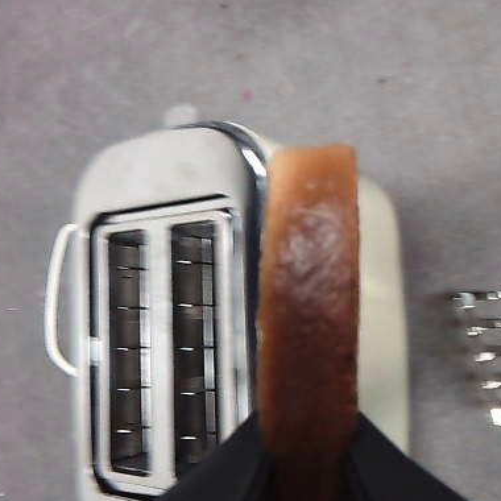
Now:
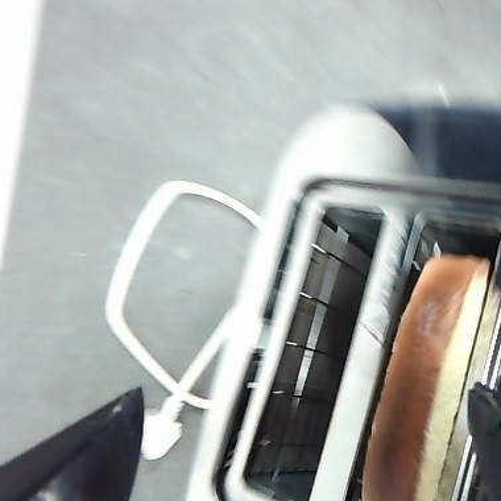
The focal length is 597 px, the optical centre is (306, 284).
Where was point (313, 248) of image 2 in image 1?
[115, 269]
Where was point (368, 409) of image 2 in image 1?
[173, 382]
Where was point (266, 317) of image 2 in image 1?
[92, 335]
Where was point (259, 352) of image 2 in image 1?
[94, 365]
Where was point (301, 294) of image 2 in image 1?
[117, 308]
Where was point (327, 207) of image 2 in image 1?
[109, 236]
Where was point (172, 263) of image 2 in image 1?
hidden
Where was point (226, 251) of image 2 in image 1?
hidden
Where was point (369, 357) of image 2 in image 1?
[162, 346]
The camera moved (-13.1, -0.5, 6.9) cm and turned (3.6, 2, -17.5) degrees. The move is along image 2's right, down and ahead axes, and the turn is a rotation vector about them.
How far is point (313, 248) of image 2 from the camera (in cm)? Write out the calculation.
In image 1: (115, 269)
Lens distortion: small
Corrected for the turn = (115, 269) rotated by (-3.6, -2, 17.5) degrees = (100, 246)
Disparity in x = 100 - 313 = -213 px
Pixels from centre = 100 - 306 = -206 px
Depth = (focal length · move right - pixels from centre · move ahead) / disparity = (597 · (-13.1) - (-206) · 6.9) / (-213) = (-7820.7 - (-1421.4)) / (-213) = -6399.3 / (-213) = 30.0 cm
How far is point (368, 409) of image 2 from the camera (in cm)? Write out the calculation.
In image 1: (173, 382)
Lens distortion: small
Corrected for the turn = (173, 382) rotated by (-3.6, -2, 17.5) degrees = (120, 373)
Disparity in x = 120 - 368 = -248 px
Pixels from centre = 120 - 306 = -186 px
Depth = (focal length · move right - pixels from centre · move ahead) / disparity = (597 · (-13.1) - (-186) · 6.9) / (-248) = (-7820.7 - (-1283.4)) / (-248) = -6537.3 / (-248) = 26.4 cm
